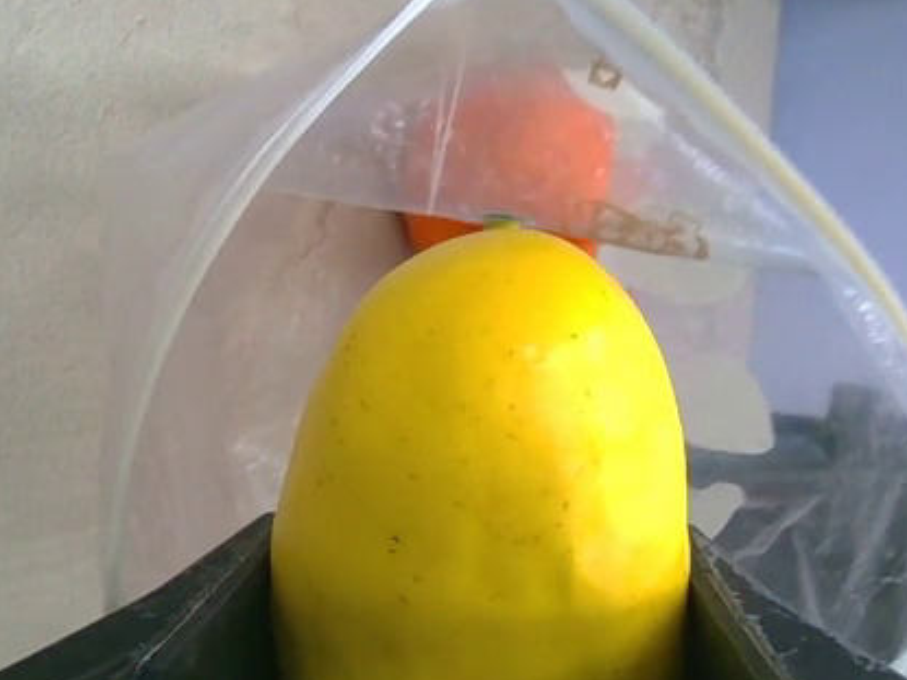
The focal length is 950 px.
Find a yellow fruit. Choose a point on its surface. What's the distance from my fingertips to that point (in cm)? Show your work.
Where the fingertips would meet: at (483, 539), depth ≈ 14.8 cm
Yellow fruit: at (481, 563), depth ≈ 10.0 cm
Forward = object depth - fingertip depth = 10.0 - 14.8 = -4.8 cm
Right of the fingertips ≈ 0.2 cm
Down from the fingertips ≈ -0.5 cm
Straight-line distance = sqrt(forward^2 + right^2 + down^2) = sqrt((-4.8)^2 + 0.2^2 + (-0.5)^2) = 4.8 cm
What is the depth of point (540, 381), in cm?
10.4
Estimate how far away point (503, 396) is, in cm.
10.2
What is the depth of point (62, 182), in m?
0.21
